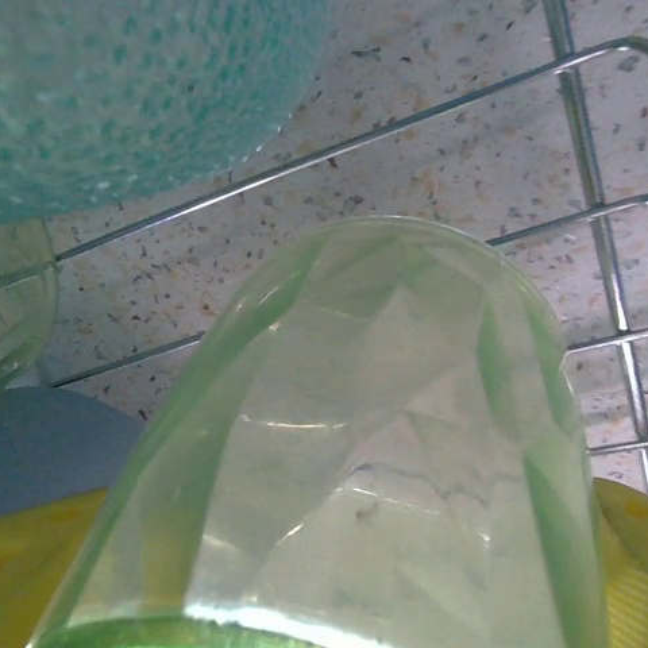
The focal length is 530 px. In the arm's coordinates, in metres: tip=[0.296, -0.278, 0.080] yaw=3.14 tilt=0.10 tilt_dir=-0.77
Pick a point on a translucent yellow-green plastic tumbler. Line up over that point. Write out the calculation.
Translucent yellow-green plastic tumbler: pixel (359, 447)
Going straight down, the gripper lands at: (358, 348)
Offset right in the image ≈ 0.004 m
Offset up in the image ≈ 0.027 m, ignoring height (the point only appears below the landing spot because of the viewpoint)
Image right, in the arm's axes = (cos(yaw), sin(yaw)) = (cos(3.14), sin(3.14)) = (-1.000, 0.002)
Image up, in the arm's axes = (-sin(yaw), cos(yaw)) = (-0.002, -1.000)
Move = offset right × image right + offset up × image up = 0.004 × (-1.000, 0.002) + 0.027 × (-0.002, -1.000) = (-0.004, -0.027) m
Target = tip + move = (0.296, -0.278) + (-0.004, -0.027) = (0.292, -0.305) m
Length of the move = √((-0.004)² + (-0.027)²) = 0.027 m
Lined up already (within 0.02 m)? 0.027 ≥ 0.02, so no
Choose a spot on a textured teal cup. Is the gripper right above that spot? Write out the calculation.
Textured teal cup: pixel (77, 95)
Going straight down, the gripper lands at: (358, 348)
Offset right in the image ≈ -0.022 m
Offset up in the image ≈ 0.069 m
Image right, in the arm's axes = (cos(yaw), sin(yaw)) = (cos(3.14), sin(3.14)) = (-1.000, 0.002)
Image up, in the arm's axes = (-sin(yaw), cos(yaw)) = (-0.002, -1.000)
Move = offset right × image right + offset up × image up = -0.022 × (-1.000, 0.002) + 0.069 × (-0.002, -1.000) = (0.022, -0.069) m
Target = tip + move = (0.296, -0.278) + (0.022, -0.069) = (0.318, -0.347) m
Length of the move = √(0.022² + (-0.069)²) = 0.072 m
Lined up (within 0.02 m)? 0.072 ≥ 0.02, so no
